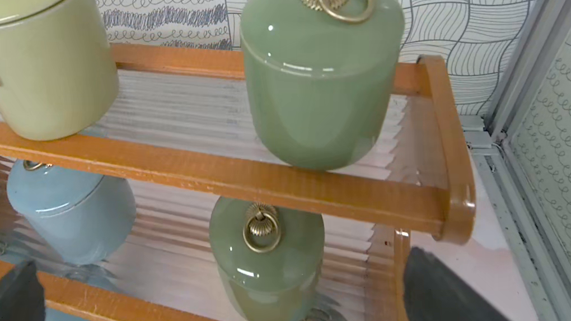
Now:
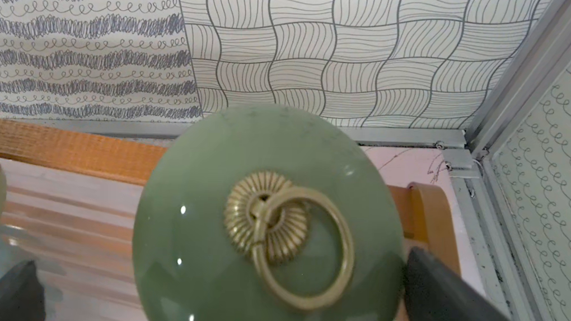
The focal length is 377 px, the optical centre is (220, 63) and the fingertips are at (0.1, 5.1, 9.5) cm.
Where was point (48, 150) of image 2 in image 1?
[146, 57]
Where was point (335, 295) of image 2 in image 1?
[365, 16]
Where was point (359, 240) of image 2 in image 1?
out of view
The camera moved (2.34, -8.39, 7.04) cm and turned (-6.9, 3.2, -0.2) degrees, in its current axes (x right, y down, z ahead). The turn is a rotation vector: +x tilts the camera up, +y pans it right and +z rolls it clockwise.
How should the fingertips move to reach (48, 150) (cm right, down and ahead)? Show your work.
Same point in image 1: (146, 57)
Lens distortion: small
Without the rotation = (146, 57) rotated by (6.9, -3.2, 0.2) degrees = (123, 11)
Parallax in y = 11 - 150 = -139 px
Pixels from centre = 11 - 63 = -52 px
Depth = (focal length * move down - pixels from centre * move ahead) / parallax = (377 * (-8.39) - (-52) * 7.04) / (-139) = (-3163.03 - (-366.08)) / (-139) = -2796.95 / (-139) = 20.1 cm
Right of the camera: about -9.2 cm
Down from the camera: about 4.3 cm
Offset = (right, down, depth) - fingertips = (-9.2, 4.3, 20.1) - (0.1, 5.1, 9.5) = (-9.3, -0.8, 10.6) cm
Would closing now pinch that exact spot? no
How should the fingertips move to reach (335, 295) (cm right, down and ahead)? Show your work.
Same point in image 1: (365, 16)
Lens distortion: small
Without the rotation = (365, 16) rotated by (6.9, -3.2, 0.2) degrees = (344, -29)
Parallax in y = -29 - 295 = -324 px
Pixels from centre = -29 - 63 = -92 px
Depth = (focal length * move down - pixels from centre * move ahead) / parallax = (377 * (-8.39) - (-92) * 7.04) / (-324) = (-3163.03 - (-647.68)) / (-324) = -2515.35 / (-324) = 7.8 cm
Right of the camera: about 2.4 cm
Down from the camera: about 4.5 cm
Offset = (right, down, depth) - fingertips = (2.4, 4.5, 7.8) - (0.1, 5.1, 9.5) = (2.3, -0.6, -1.7) cm
Would closing now pinch that exact spot? maybe
